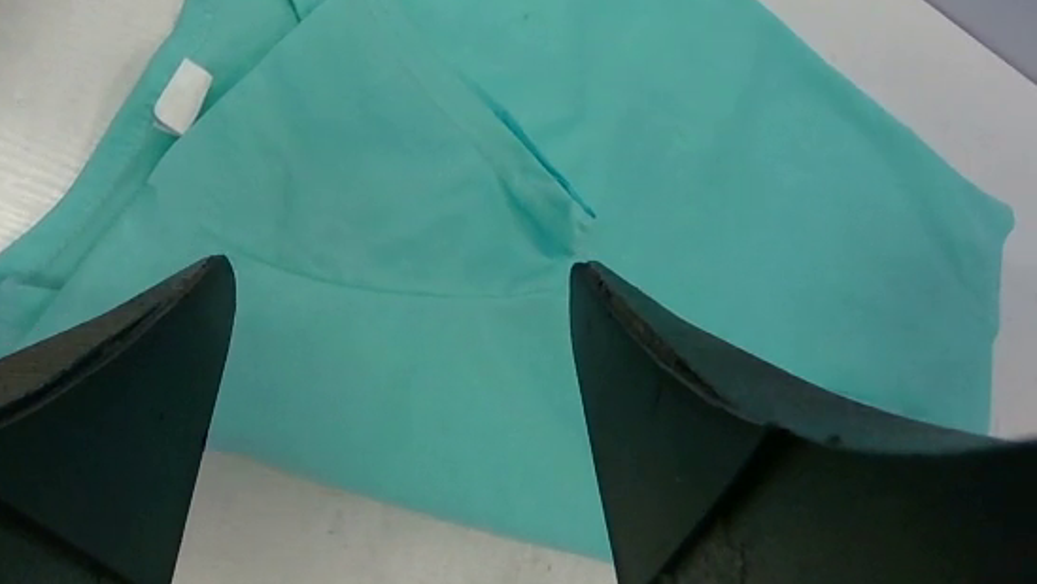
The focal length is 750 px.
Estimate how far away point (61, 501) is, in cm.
8.0
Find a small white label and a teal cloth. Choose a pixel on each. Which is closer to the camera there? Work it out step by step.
Small white label: at (182, 99), depth: about 29.0 cm
Teal cloth: at (493, 80), depth: about 35.9 cm
Depths: 29.0 < 35.9
Closer: small white label
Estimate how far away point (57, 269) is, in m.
0.26
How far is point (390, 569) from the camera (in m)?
0.30
